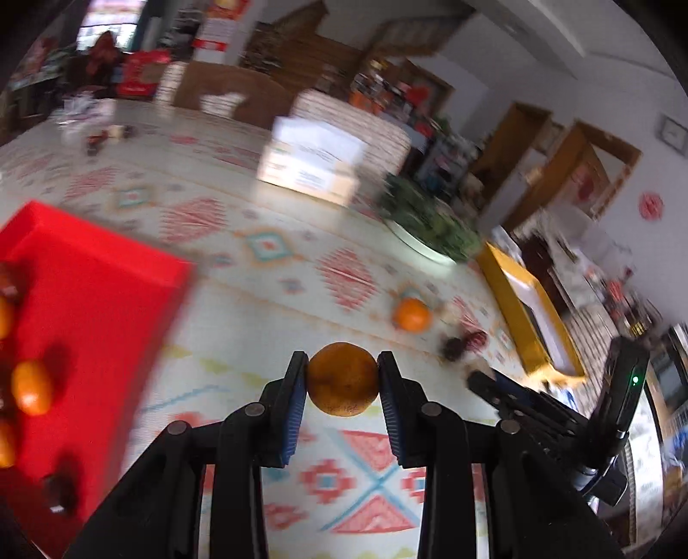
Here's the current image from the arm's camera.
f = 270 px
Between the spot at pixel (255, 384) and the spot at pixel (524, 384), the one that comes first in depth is the spot at pixel (255, 384).
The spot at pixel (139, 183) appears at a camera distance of 9.5 inches.
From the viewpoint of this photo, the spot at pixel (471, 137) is 138.3 inches away.
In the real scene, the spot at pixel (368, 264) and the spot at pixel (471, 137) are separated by 180.1 inches, point to point.
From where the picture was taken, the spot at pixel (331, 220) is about 14.2 inches away.
